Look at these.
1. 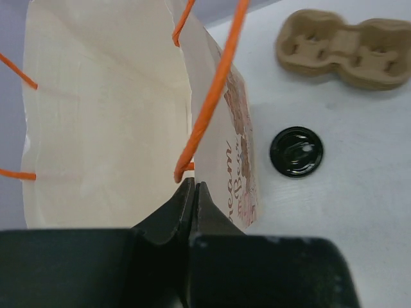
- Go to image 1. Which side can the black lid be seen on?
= right
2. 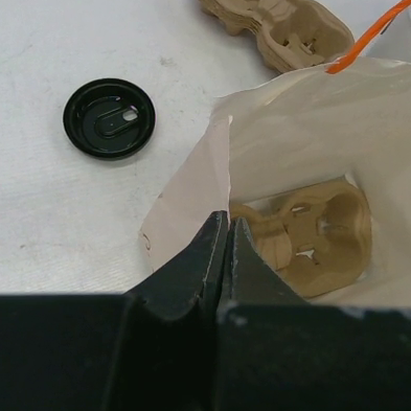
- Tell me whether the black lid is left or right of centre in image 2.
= left
